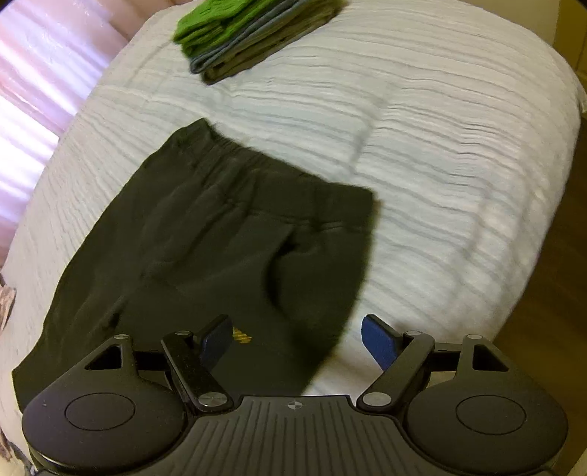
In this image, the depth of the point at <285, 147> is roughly 33.3 cm.
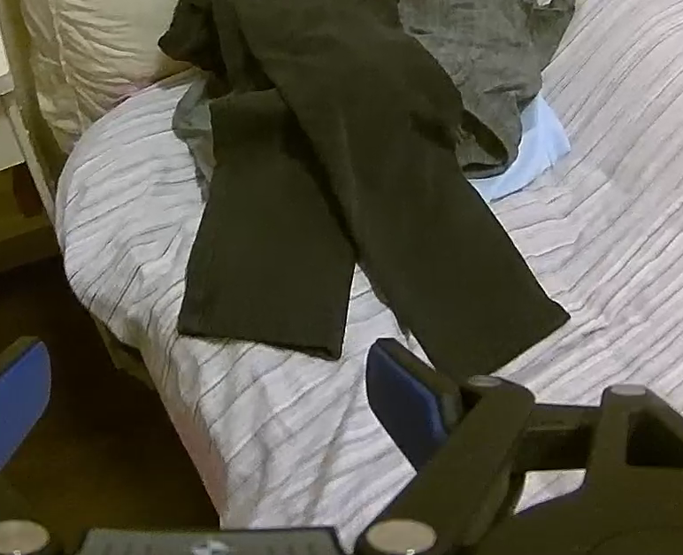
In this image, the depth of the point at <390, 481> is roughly 48.7 cm.
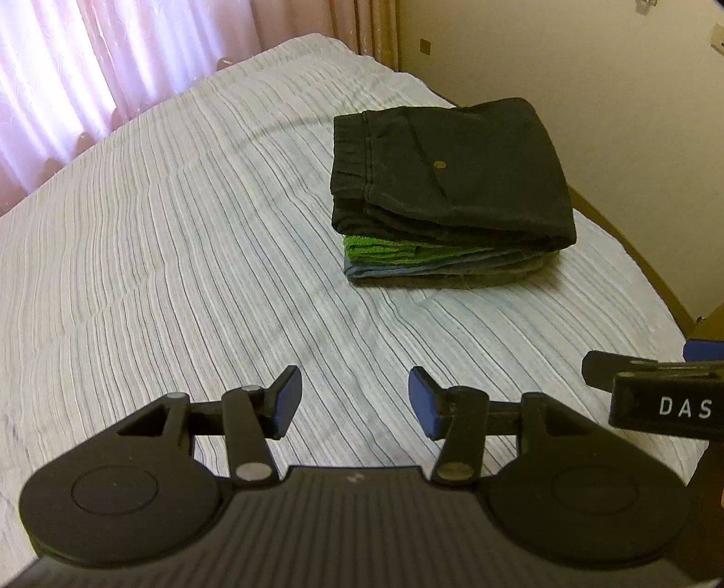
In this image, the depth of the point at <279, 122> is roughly 66.1 cm.
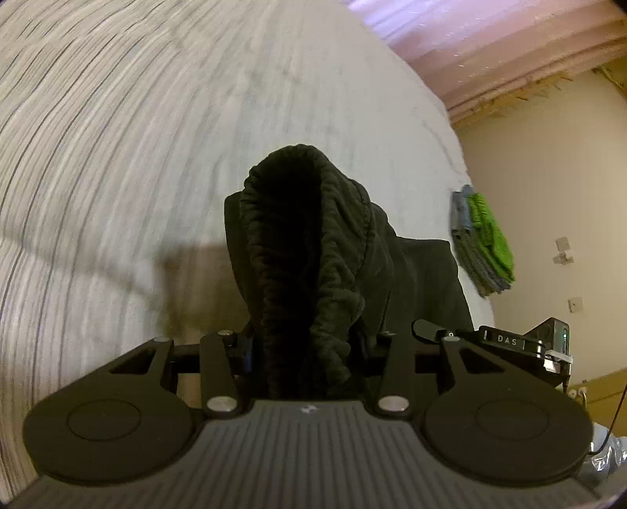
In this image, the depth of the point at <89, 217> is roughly 15.6 cm.
